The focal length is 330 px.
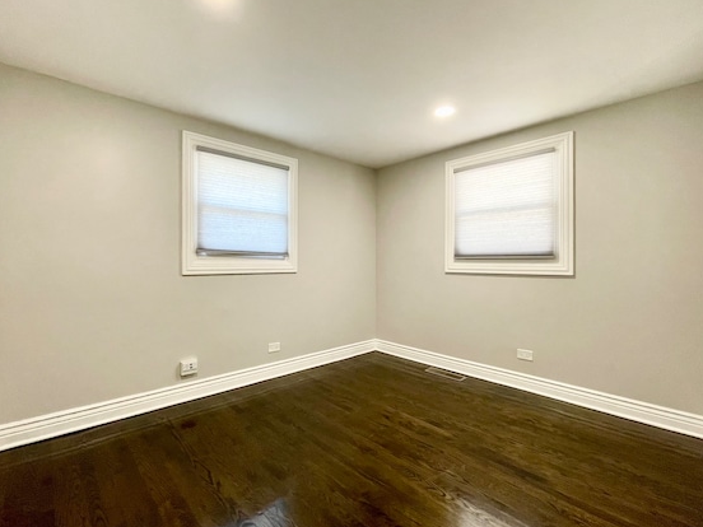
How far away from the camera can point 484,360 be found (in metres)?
3.66

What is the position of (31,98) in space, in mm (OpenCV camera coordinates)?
(-2232, -1146, 2174)

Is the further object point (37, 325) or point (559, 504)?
point (37, 325)

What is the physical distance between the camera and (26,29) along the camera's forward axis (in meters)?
1.78

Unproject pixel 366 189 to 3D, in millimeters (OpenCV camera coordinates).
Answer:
(184, -1037, 4632)

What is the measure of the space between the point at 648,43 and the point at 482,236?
1942 mm

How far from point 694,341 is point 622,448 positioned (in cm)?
99

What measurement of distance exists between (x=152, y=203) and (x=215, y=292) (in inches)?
38.2

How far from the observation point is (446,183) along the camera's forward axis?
399cm

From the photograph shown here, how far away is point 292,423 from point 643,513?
206 centimetres

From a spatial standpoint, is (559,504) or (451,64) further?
(451,64)

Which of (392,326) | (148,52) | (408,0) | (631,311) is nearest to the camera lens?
(408,0)

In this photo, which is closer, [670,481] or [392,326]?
[670,481]

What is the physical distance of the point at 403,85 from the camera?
2.53 metres

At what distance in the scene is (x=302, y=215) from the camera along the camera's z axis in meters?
3.87

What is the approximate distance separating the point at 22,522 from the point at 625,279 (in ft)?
13.6

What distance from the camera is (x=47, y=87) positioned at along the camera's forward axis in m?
2.24

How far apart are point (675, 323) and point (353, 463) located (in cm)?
260

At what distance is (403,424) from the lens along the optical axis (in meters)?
2.58

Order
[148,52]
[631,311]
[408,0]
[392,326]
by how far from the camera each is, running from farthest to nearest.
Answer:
1. [392,326]
2. [631,311]
3. [148,52]
4. [408,0]

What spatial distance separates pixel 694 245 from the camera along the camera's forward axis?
257cm

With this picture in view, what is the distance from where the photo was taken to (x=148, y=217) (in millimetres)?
2712

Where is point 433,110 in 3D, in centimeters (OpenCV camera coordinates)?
(71, -135, 295)
